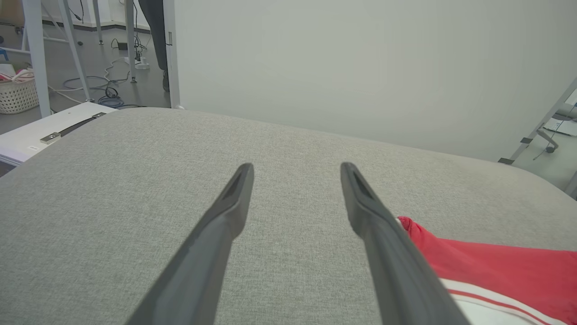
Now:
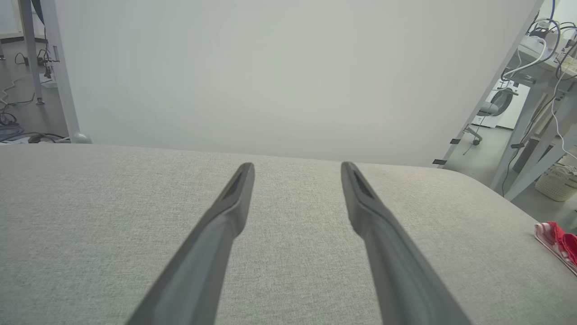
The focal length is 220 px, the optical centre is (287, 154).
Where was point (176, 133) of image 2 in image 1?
[254, 111]
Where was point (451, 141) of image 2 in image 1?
[522, 140]
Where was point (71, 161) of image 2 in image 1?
[197, 121]
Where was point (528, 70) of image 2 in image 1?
out of view
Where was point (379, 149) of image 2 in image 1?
[441, 142]
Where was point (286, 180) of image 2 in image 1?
[359, 153]
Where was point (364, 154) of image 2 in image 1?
[425, 145]
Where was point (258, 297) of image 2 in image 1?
[349, 226]
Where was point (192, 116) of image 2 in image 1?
[269, 97]
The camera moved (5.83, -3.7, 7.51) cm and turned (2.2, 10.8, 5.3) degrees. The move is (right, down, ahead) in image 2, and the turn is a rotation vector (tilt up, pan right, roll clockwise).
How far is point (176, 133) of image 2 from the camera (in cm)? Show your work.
Same point in image 1: (254, 111)
Lens distortion: small
With the camera's turn undone = (254, 111) rotated by (-2.2, -10.8, -5.3) degrees = (207, 123)
Disparity in x = 207 - 176 = 31 px
Pixels from centre = 207 - 287 = -80 px
Depth = (focal length * move right - pixels from centre * move ahead) / disparity = (220 * 5.83 - (-80) * 7.51) / 31 = (1282.6 - (-600.8)) / 31 = 1883.4 / 31 = 60.8 cm
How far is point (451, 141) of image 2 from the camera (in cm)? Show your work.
Same point in image 1: (522, 140)
Lens distortion: too large to triangulate
Estimated depth: about 80.4 cm
